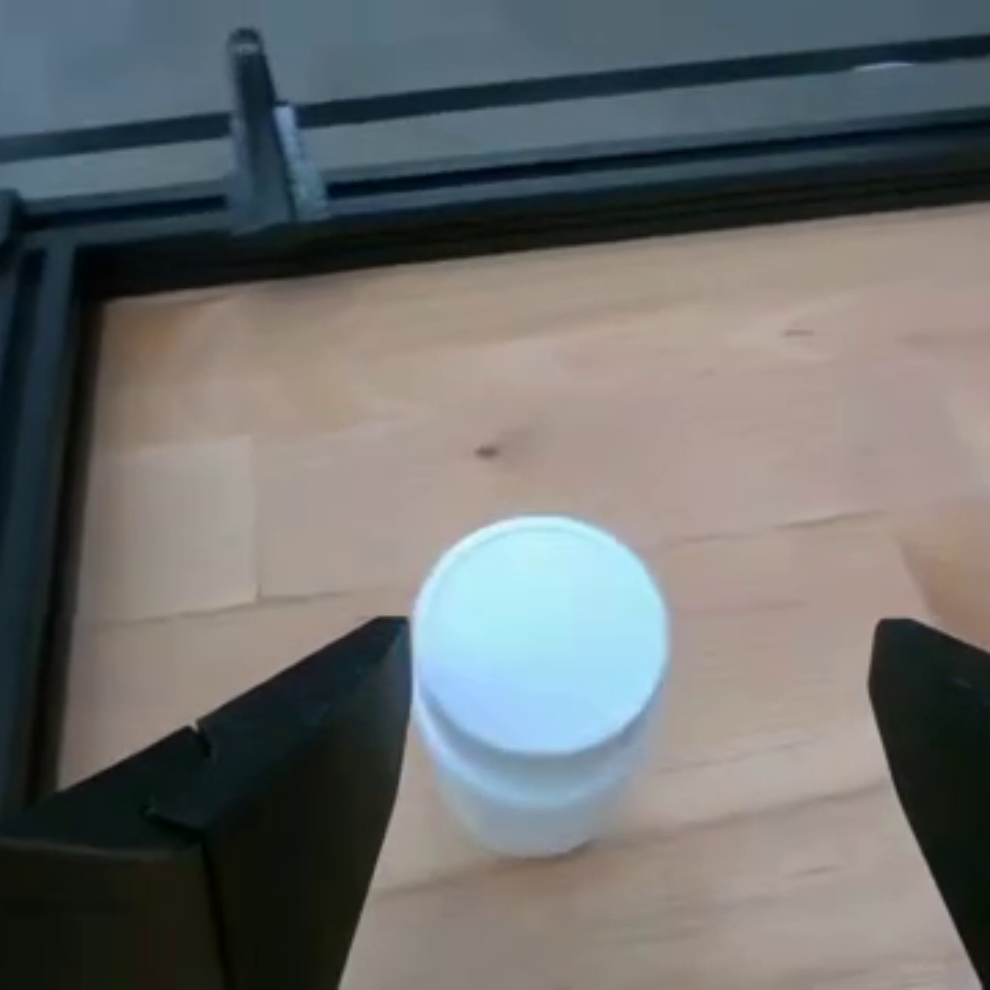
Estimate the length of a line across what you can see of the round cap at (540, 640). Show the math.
Actual size ~ 3.3 cm
Edge pixels: (540, 518), (540, 754)
Size in the image = 754 - 518 = 236 px
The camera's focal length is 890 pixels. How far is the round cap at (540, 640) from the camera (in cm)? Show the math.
Depth = focal length * actual size / size in the image = 890 * 3.3 / 236 = 12.4 cm
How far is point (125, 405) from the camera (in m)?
0.220
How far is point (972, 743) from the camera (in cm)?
8.2
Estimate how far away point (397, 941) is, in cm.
16.2
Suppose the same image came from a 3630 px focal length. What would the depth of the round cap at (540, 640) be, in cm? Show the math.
Depth = focal length * actual size / size in the image = 3630 * 3.3 / 236 = 50.8 cm
